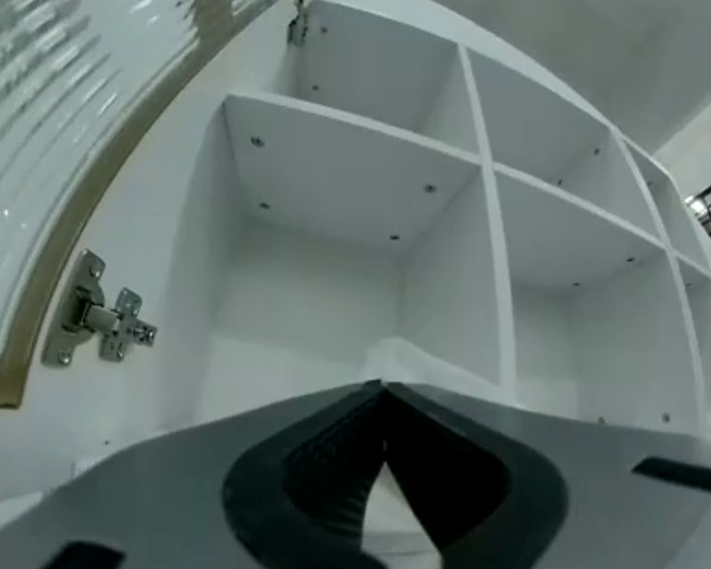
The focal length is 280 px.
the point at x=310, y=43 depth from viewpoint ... 40.7 cm
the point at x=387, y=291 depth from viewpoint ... 44.6 cm
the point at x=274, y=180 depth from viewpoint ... 33.5 cm
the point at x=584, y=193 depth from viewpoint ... 49.2 cm
